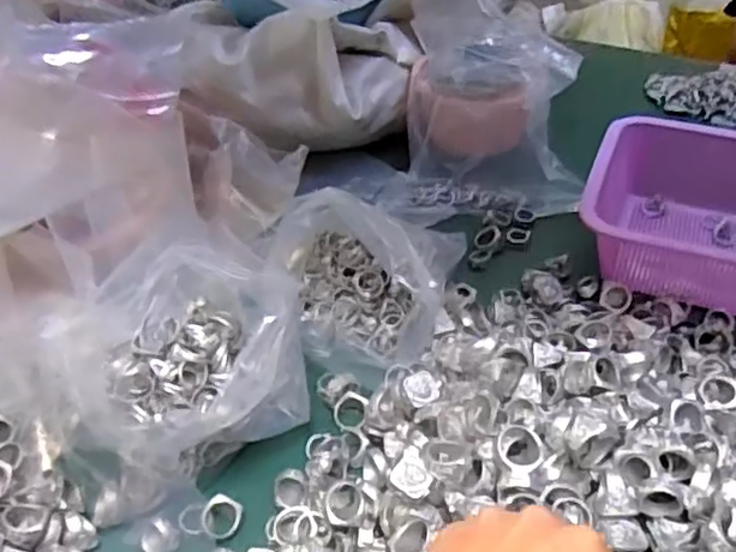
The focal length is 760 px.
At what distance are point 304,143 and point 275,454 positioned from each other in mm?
387

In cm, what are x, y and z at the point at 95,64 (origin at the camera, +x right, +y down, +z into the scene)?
(-29.6, -23.0, 82.3)

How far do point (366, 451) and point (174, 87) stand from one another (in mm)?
446

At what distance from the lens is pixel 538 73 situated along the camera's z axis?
71.7cm

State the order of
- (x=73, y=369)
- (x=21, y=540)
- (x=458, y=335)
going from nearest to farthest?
(x=21, y=540) < (x=73, y=369) < (x=458, y=335)

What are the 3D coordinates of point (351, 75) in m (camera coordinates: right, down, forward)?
(-0.019, -0.222, 0.836)

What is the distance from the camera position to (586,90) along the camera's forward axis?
0.988 m

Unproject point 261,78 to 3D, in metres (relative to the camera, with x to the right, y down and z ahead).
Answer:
(-0.111, -0.206, 0.789)

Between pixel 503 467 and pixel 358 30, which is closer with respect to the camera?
pixel 503 467

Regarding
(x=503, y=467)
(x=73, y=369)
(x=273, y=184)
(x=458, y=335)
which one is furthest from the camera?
(x=273, y=184)

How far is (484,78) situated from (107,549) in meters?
0.520

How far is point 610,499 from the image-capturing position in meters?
0.385

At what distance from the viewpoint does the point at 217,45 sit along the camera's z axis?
0.814 metres

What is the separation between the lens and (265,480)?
1.739 feet

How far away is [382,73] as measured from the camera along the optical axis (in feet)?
2.770

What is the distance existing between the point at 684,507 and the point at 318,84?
560 millimetres

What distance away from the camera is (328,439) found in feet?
1.752

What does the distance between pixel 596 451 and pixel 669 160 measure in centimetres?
53.6

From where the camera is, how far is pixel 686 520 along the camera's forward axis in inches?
15.34

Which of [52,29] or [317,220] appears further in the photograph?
[52,29]

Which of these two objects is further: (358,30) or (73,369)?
(358,30)

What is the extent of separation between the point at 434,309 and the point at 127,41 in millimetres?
520

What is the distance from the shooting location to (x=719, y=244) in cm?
73.2
